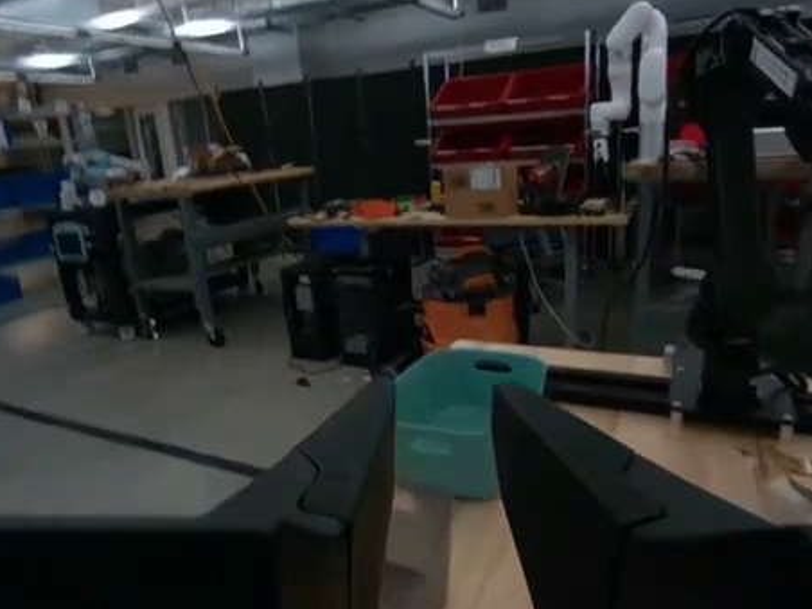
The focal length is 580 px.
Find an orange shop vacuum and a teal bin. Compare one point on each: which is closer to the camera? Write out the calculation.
Orange shop vacuum: pixel (471, 286), depth ≈ 282.3 cm
Teal bin: pixel (446, 464), depth ≈ 53.9 cm
Comparison: 53.9 < 282.3
Answer: teal bin
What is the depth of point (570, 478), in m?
0.071
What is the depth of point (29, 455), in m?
2.476
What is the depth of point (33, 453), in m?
2.473
